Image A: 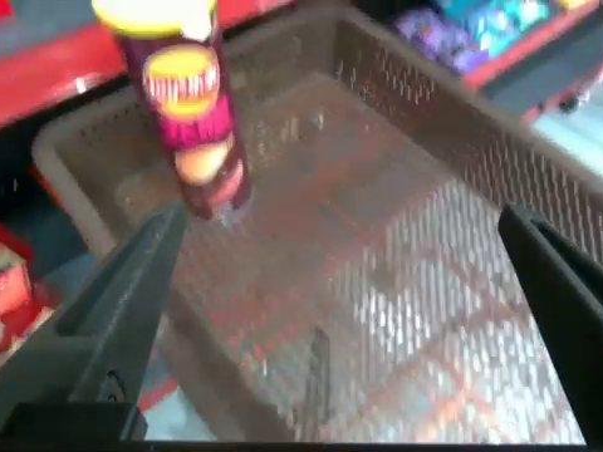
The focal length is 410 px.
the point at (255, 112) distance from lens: 453 millimetres
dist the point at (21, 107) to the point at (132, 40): 163 millimetres
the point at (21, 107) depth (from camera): 325 millimetres
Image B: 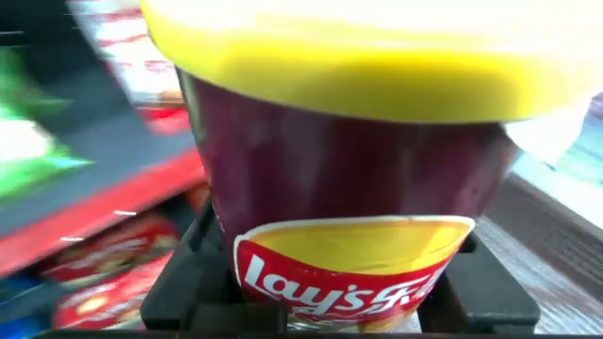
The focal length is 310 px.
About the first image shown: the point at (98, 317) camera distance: 80 millimetres
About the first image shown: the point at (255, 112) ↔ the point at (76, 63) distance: 175 millimetres
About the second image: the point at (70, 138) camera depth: 401 millimetres
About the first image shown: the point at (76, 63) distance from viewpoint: 343 millimetres
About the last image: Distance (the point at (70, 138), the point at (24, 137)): 59 millimetres
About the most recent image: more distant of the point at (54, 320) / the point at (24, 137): the point at (54, 320)
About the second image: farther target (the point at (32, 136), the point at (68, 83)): the point at (68, 83)
